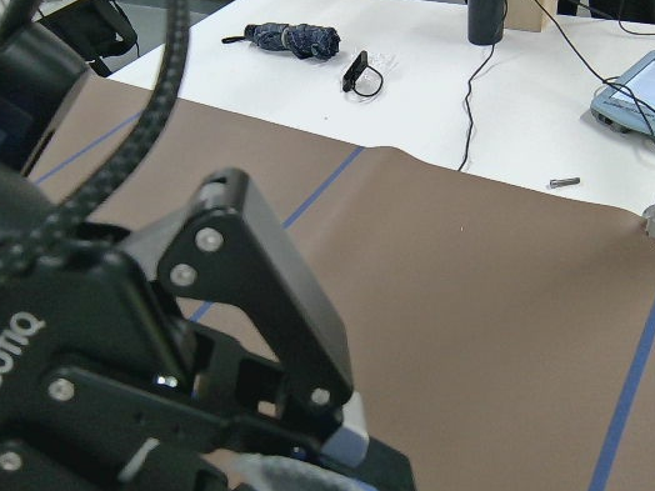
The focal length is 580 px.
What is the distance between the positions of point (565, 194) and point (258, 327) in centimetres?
75.3

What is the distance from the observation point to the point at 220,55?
1.31m

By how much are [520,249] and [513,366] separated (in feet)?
0.48

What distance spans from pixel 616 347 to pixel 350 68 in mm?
787

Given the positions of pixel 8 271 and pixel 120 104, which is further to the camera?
pixel 120 104

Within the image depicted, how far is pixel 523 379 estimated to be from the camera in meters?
0.50

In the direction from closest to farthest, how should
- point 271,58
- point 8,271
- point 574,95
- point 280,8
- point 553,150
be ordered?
point 8,271
point 553,150
point 574,95
point 271,58
point 280,8

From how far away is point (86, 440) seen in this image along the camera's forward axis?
0.15m

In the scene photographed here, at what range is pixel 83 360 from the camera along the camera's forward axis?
14.3 cm

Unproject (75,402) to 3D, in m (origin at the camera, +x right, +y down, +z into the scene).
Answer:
(-0.062, 0.039, 0.146)

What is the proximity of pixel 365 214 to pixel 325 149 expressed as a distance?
0.15 m

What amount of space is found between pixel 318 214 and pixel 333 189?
48mm

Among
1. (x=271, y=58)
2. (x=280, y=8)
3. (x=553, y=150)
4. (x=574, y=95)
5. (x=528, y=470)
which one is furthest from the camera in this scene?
(x=280, y=8)

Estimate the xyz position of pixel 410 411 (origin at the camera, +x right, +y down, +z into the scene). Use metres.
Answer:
(0.071, 0.142, 0.495)

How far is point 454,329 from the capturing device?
549 mm

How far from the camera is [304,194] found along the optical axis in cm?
73.5

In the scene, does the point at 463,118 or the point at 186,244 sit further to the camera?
the point at 463,118

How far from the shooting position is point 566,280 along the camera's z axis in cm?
56.8

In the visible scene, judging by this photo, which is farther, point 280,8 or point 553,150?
point 280,8

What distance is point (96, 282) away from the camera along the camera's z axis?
135 millimetres

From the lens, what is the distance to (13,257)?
0.13m

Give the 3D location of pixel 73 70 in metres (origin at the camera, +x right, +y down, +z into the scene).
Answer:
(-0.077, -0.053, 0.176)

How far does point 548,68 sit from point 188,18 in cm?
106.3
